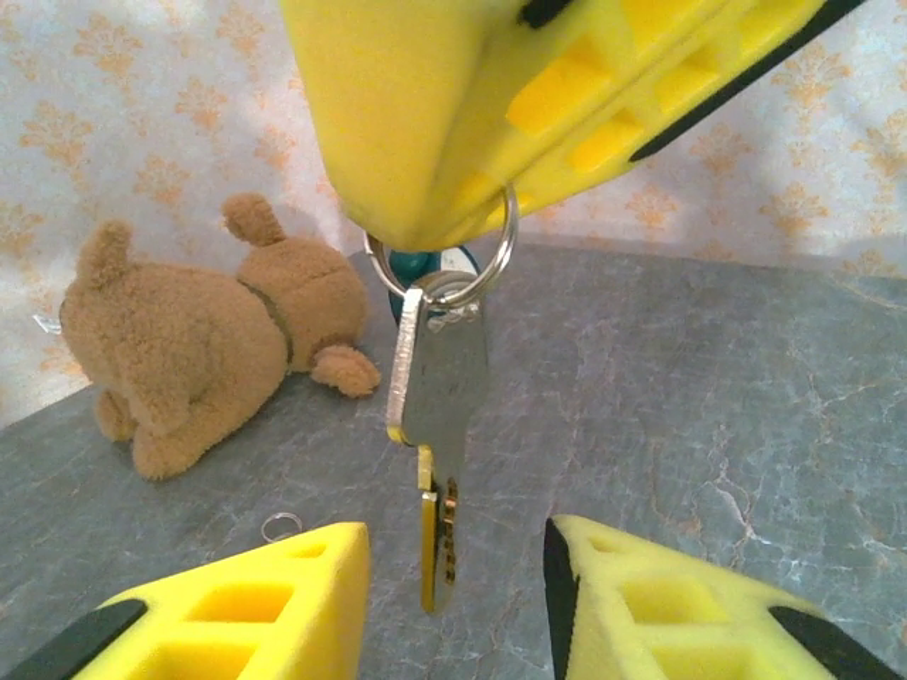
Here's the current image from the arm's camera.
wrist camera vertical offset from the gripper's centerline to the key near <442, 390>
A rough figure will do.
Up 30 millimeters.
Depth to the key near <442, 390>, please. A rough figure will do.
82 millimeters.
From the jaws, how far left or right is the key near <442, 390>? A rough figure will do.
Left 2 millimeters.
